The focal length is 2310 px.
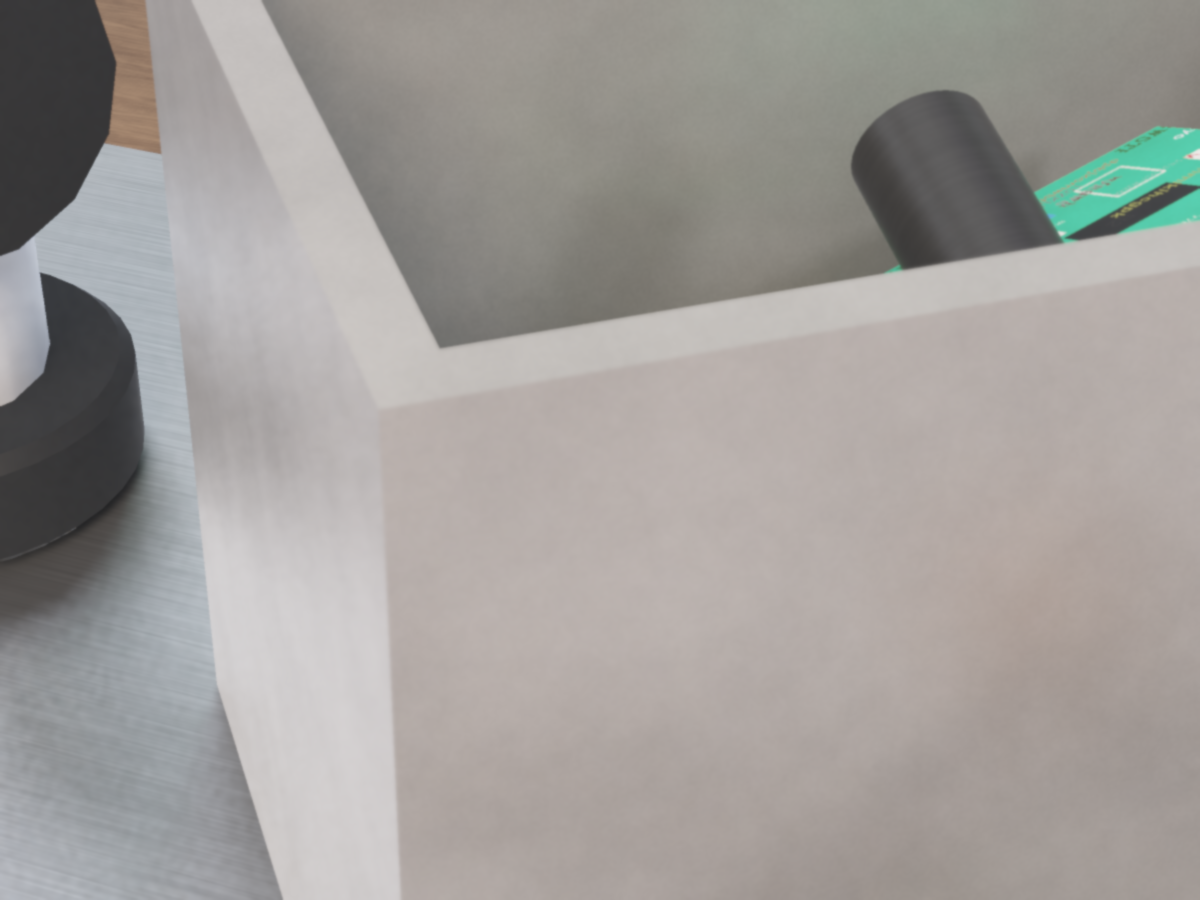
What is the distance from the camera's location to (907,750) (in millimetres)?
391

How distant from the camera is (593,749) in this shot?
14.40 inches

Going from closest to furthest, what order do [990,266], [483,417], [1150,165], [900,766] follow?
[483,417] < [990,266] < [900,766] < [1150,165]

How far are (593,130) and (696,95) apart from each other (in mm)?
25

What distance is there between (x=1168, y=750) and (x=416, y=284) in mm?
208

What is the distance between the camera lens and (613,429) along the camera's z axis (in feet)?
1.083

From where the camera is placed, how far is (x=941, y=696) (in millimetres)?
386

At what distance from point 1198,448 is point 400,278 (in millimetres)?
132

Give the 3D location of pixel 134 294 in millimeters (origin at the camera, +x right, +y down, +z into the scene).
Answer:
(-151, -50, 748)

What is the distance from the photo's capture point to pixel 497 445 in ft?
1.066

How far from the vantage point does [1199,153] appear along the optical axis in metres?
0.505

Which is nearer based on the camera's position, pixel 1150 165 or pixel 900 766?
pixel 900 766

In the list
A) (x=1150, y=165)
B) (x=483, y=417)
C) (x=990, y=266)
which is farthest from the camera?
(x=1150, y=165)

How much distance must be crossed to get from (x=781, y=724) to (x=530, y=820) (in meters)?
0.044

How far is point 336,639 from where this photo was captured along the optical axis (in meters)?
0.387

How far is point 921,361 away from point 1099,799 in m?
0.114

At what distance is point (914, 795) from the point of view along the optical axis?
1.307 ft

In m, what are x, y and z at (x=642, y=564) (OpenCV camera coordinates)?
(0.006, 0.017, 0.347)

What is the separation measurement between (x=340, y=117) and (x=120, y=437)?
0.181 m

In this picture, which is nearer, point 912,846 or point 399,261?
point 912,846

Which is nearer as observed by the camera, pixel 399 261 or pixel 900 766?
pixel 900 766

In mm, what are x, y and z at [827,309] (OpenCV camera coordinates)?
(33, -21, 337)

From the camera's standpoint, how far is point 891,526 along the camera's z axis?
35.9 centimetres
